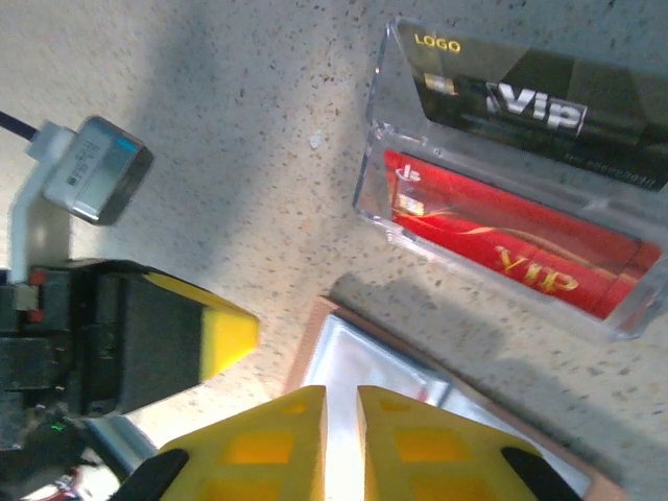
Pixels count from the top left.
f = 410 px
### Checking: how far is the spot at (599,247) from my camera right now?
around 12.0 centimetres

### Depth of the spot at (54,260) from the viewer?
around 17.4 centimetres

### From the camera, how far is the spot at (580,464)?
around 16.3 centimetres

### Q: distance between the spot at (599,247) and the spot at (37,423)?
around 20.7 centimetres

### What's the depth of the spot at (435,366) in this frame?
around 19.8 centimetres

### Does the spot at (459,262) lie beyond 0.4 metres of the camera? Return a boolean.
false

